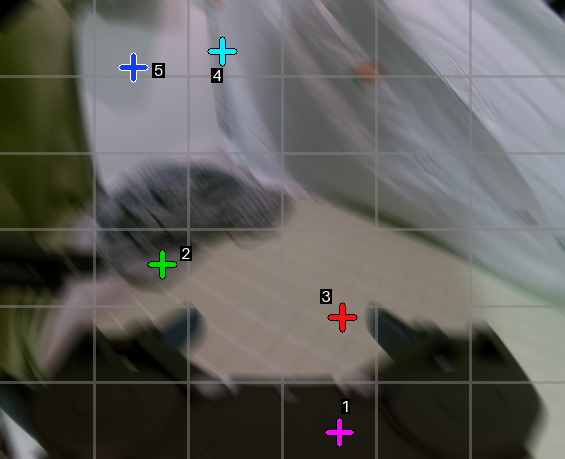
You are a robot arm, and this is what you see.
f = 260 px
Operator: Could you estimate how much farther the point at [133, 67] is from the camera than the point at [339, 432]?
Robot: Depth difference is 386 millimetres.
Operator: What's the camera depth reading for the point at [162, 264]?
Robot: Depth: 393 millimetres.
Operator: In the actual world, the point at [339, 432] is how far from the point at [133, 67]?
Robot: Looks like 703 millimetres.
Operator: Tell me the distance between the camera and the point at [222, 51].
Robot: Its depth is about 530 millimetres.
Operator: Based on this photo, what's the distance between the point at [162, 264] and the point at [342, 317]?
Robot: Looks like 290 millimetres.
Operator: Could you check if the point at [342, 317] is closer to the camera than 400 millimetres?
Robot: Yes
